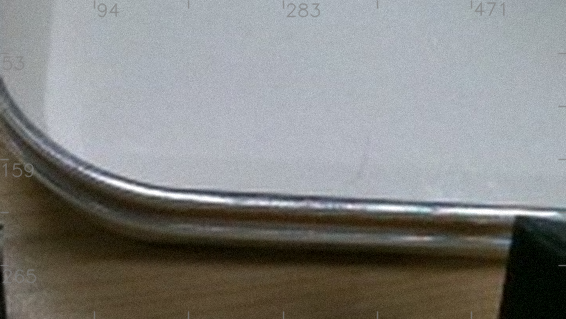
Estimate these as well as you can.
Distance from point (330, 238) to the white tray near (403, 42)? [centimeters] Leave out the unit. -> 6.2
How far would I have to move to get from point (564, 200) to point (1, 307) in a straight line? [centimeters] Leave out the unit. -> 10.4
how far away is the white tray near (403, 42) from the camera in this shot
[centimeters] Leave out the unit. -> 15.2
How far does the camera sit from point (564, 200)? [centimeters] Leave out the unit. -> 13.7
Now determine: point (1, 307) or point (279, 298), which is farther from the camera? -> point (279, 298)
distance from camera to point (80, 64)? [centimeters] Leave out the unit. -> 12.5
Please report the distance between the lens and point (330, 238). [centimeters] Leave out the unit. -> 10.5
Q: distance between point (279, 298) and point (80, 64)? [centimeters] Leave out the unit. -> 5.6
